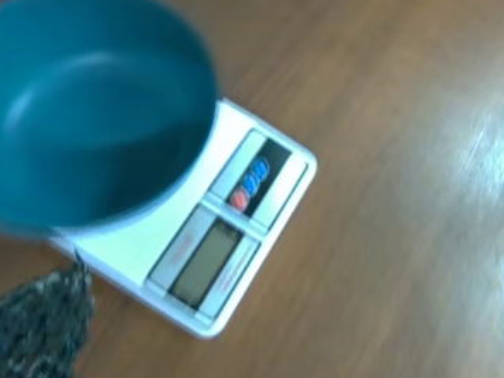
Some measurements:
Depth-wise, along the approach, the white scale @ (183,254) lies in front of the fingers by 0.181 m.
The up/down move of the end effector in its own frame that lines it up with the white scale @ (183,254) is 0.146 m down.
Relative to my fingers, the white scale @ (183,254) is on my left.
